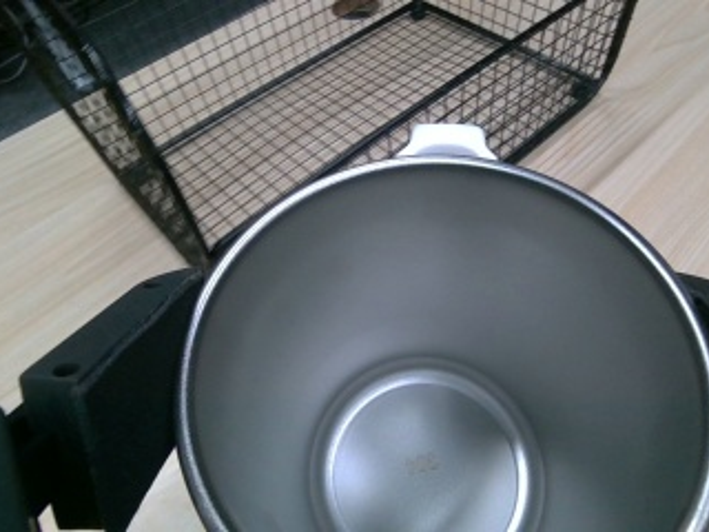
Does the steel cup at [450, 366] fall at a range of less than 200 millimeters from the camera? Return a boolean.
true
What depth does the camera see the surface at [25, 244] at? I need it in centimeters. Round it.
Somewhere near 35 centimeters.
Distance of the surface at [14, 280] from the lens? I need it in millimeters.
Maybe 331 millimeters.
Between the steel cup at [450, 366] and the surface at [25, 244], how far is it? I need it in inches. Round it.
14 inches
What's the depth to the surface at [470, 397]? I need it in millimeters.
Estimated at 107 millimeters.
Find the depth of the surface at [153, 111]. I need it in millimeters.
420 millimeters from the camera.
